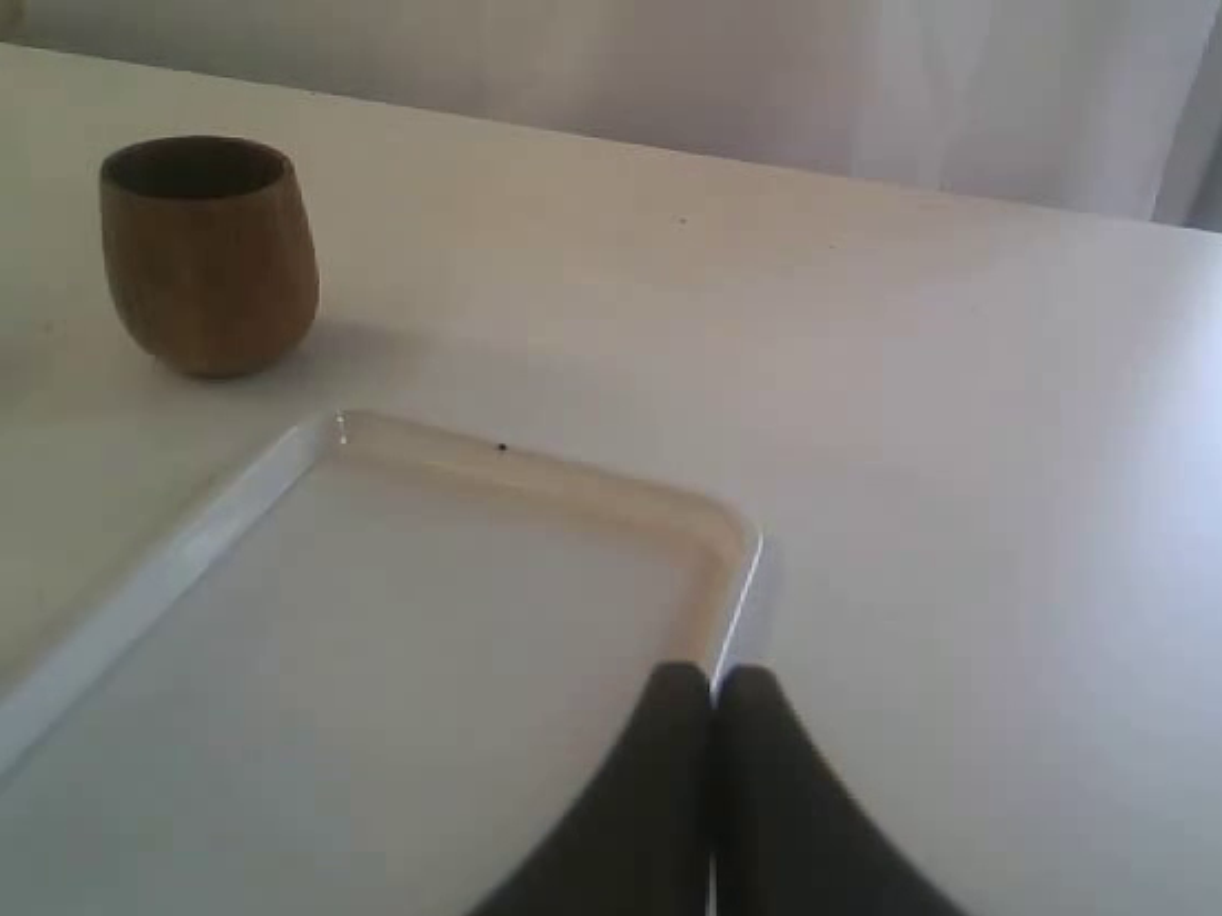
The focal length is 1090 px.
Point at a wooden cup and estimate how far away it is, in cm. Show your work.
Location: (209, 251)
Opposite edges: (192, 136), (226, 377)
Size in the image = sqrt((226 - 192)**2 + (377 - 136)**2) = 243 px
Real size ~ 9.7 cm
Distance from the camera = focal length * real size / size in the image = 1090 * 9.7 / 243 = 43.5 cm
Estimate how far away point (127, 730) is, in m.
0.300
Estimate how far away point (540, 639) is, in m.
0.343
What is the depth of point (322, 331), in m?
0.484
